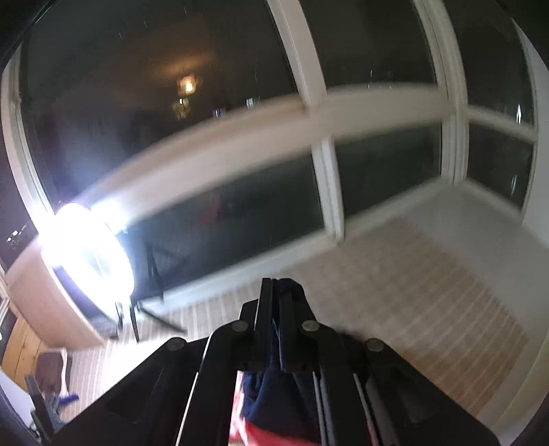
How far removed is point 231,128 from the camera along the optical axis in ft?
1.561

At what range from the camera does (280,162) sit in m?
0.584

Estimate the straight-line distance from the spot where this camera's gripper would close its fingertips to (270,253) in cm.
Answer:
60.2

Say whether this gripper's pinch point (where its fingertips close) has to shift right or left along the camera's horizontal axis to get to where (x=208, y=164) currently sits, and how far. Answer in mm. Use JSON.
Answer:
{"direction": "left", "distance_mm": 158}

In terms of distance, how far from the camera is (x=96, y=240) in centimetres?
34.6

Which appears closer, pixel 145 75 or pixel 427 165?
pixel 145 75

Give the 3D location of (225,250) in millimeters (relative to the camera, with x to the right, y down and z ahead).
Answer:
(-161, 69, 677)

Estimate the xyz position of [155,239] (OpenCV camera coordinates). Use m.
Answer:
(-0.369, 0.033, 0.586)

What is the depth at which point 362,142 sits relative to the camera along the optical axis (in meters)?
0.609

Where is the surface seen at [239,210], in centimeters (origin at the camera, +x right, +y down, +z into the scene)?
(-10.4, -5.6, 62.1)

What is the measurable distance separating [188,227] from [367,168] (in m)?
0.616

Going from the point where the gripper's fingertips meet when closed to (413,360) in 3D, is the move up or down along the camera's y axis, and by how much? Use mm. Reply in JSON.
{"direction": "down", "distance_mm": 261}

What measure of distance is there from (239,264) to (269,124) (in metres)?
0.460

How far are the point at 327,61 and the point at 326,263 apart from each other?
62.8 centimetres

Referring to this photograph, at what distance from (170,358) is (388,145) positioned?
2.669ft

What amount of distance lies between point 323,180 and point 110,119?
25.24 inches

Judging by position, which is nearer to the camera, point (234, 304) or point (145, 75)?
point (145, 75)

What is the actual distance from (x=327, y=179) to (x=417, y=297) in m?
0.432

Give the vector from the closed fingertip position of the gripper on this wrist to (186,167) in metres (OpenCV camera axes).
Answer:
(-0.210, -0.182, 0.327)

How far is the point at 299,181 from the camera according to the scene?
2.072 feet

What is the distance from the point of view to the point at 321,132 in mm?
509

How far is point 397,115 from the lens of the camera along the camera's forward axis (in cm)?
53.8

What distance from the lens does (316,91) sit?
1.509 ft

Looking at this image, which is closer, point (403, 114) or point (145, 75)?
point (145, 75)

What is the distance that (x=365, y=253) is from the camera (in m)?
0.655

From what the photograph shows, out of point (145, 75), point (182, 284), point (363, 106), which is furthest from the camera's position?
point (182, 284)

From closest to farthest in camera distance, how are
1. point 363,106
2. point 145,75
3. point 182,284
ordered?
1. point 145,75
2. point 363,106
3. point 182,284
